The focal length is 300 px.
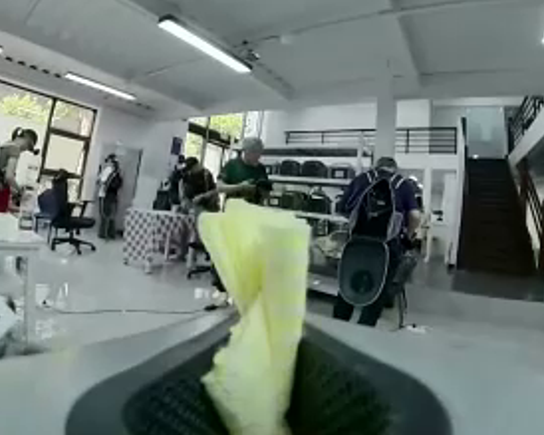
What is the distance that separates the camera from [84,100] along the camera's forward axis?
4494 mm

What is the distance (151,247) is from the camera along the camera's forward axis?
138.36 inches

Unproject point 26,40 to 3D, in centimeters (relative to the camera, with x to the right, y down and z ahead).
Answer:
(-311.4, -209.3, 267.9)

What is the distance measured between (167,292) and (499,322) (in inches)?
140.35

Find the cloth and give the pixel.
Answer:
[259,318]

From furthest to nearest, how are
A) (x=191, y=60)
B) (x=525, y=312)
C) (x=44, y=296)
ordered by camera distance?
(x=191, y=60), (x=525, y=312), (x=44, y=296)

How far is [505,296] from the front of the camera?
2.980 metres

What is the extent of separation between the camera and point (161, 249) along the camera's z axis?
12.804 feet

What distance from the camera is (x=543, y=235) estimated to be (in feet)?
12.814

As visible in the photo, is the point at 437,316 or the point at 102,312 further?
the point at 437,316

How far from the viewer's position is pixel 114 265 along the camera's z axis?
3.577m

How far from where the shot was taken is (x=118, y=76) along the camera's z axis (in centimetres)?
388.0

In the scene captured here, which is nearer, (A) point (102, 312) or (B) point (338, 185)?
(A) point (102, 312)

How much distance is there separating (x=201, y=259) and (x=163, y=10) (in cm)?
320.2

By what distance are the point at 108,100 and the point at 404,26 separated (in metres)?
4.940

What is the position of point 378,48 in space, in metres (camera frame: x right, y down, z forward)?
(1.162, -1.783, 2.780)

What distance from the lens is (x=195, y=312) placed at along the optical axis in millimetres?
2636

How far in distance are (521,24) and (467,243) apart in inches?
152.78
